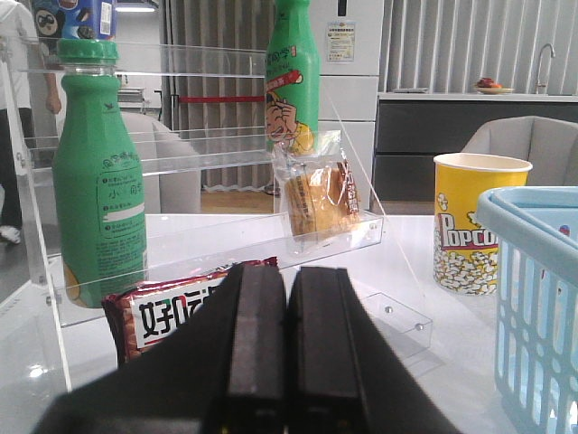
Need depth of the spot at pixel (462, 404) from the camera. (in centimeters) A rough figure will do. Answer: I'd estimate 40 centimeters.
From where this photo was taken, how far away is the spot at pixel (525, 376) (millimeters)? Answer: The spot at pixel (525, 376) sits about 350 millimeters away.
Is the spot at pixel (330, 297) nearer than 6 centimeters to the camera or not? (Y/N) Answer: N
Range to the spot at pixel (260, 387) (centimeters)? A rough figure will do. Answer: That's 7 centimeters.
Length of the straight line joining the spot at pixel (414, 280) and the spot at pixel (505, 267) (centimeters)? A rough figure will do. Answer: The distance is about 28 centimeters.
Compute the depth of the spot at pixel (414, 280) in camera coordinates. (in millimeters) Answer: The depth is 648 millimeters.
